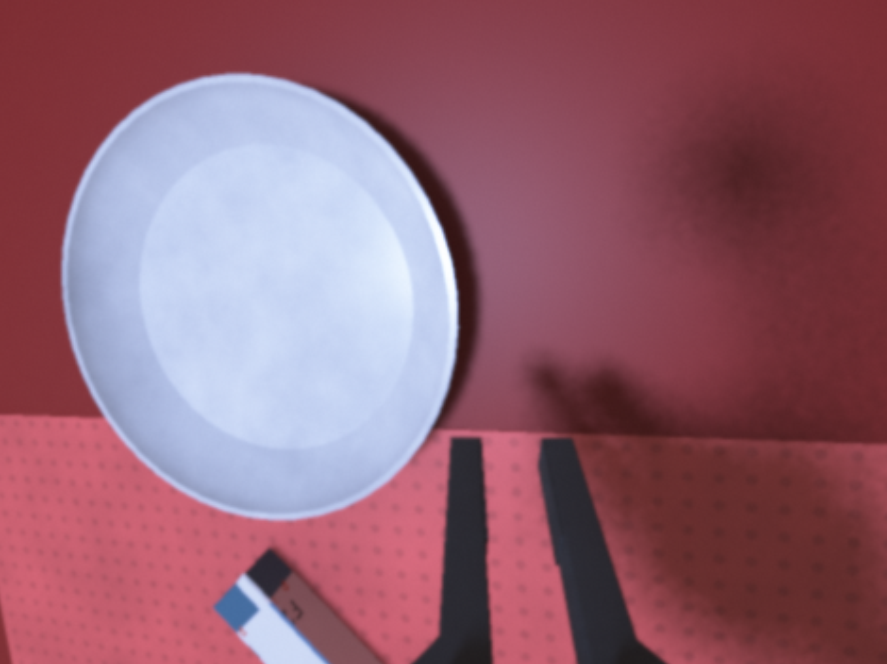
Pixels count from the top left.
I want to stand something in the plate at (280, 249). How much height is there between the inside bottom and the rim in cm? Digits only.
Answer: 1.8
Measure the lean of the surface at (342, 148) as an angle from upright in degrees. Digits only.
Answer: 51
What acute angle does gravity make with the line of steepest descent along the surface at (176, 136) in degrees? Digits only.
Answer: 50
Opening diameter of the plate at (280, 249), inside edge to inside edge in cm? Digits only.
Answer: 16.6
